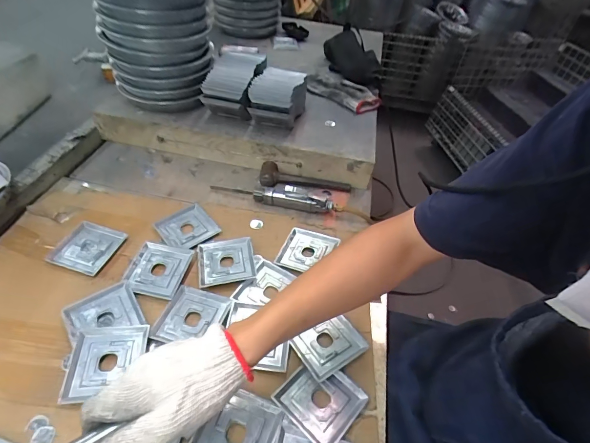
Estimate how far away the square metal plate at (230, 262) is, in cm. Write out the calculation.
Edges: (198, 266), (253, 258)
Physical span across the line of sight ≈ 9.2 cm
Span in pixels = √((253 − 198)² + (266 − 258)²) = 56 px
Focal length ≈ 330 px
Depth = focal length × physical span ÷ span in pixels = 330 × 9.2 ÷ 56 = 54.2 cm
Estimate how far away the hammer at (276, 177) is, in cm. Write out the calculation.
Edges: (259, 179), (351, 186)
Physical span across the line of sight ≈ 19.7 cm
Span in pixels = √((351 − 259)² + (186 − 179)²) = 92 px
Depth = focal length × physical span ÷ span in pixels = 330 × 19.7 ÷ 92 = 70.7 cm
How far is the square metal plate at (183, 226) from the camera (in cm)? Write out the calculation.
Edges: (162, 241), (210, 217)
Physical span across the line of sight ≈ 9.7 cm
Span in pixels = √((210 − 162)² + (241 − 217)²) = 54 px
Depth = focal length × physical span ÷ span in pixels = 330 × 9.7 ÷ 54 = 59.3 cm
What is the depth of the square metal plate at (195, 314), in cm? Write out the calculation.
Edges: (149, 336), (232, 301)
Physical span across the line of sight ≈ 12.9 cm
Span in pixels = √((232 − 149)² + (336 − 301)²) = 90 px
Depth = focal length × physical span ÷ span in pixels = 330 × 12.9 ÷ 90 = 47.3 cm
